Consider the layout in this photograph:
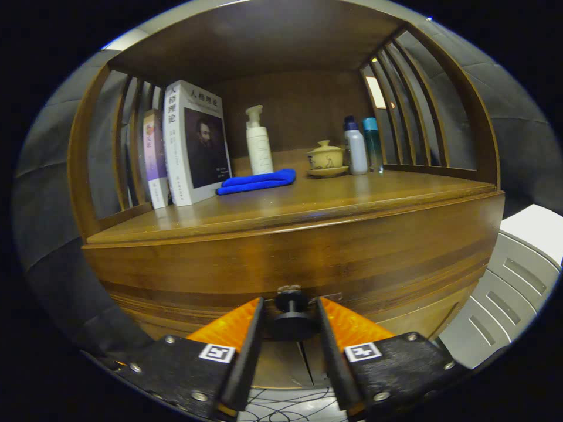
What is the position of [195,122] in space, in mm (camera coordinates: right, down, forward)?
(-157, -186, 289)

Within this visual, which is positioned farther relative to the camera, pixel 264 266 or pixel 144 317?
pixel 144 317

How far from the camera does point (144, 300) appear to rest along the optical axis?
0.472 feet

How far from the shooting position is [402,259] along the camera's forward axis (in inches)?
4.75

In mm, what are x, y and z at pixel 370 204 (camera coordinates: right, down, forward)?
(60, -6, 121)

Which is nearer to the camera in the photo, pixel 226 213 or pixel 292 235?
pixel 292 235

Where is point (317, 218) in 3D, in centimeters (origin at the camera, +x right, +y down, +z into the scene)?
(2.3, 0.6, 12.3)

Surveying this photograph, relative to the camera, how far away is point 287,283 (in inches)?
5.05

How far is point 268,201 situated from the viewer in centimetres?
18.4

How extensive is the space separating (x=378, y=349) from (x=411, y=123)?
40.6 cm

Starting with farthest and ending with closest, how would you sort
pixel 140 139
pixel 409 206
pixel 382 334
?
pixel 140 139
pixel 409 206
pixel 382 334

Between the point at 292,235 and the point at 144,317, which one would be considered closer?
the point at 292,235

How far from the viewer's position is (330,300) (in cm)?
12.3

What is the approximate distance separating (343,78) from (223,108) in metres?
0.35

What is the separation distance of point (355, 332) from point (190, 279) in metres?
0.13

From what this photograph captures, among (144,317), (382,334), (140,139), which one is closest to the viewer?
(382,334)

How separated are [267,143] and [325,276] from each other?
0.32m

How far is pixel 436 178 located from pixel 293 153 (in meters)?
0.33

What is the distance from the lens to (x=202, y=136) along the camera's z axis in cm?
31.2

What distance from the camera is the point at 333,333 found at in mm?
80

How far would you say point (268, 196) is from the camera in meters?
0.22

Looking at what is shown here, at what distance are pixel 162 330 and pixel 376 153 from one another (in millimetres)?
503

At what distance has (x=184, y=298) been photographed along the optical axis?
0.14 metres
